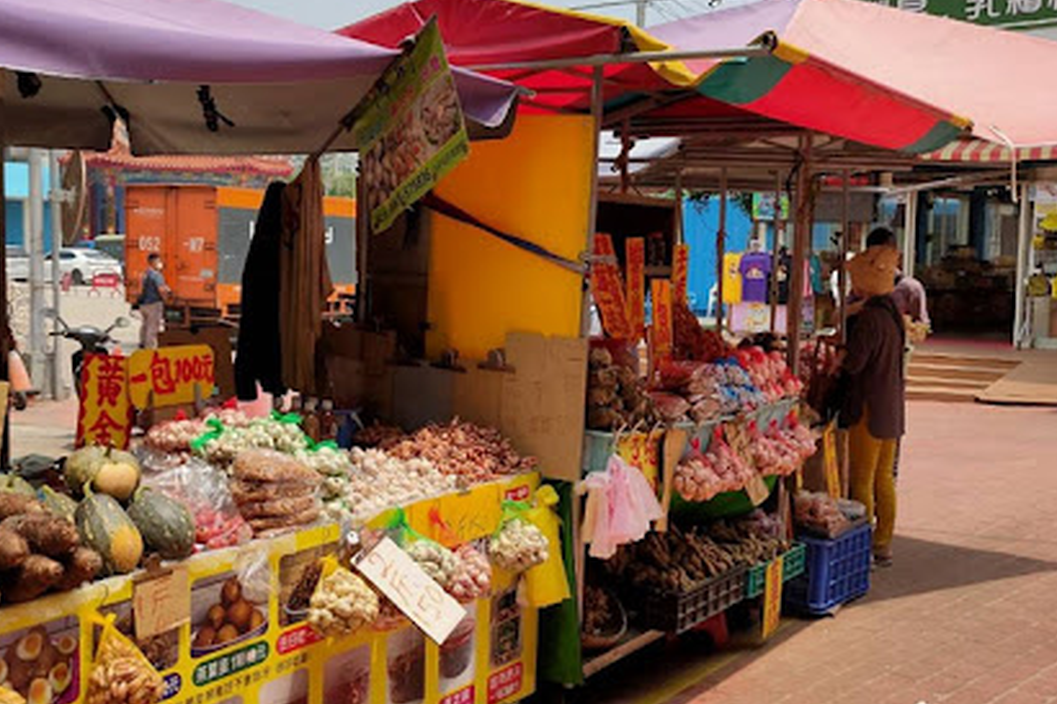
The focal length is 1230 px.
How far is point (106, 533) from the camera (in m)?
3.301
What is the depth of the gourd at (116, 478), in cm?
359.3
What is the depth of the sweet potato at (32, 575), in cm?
301.4
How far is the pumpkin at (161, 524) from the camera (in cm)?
344.1
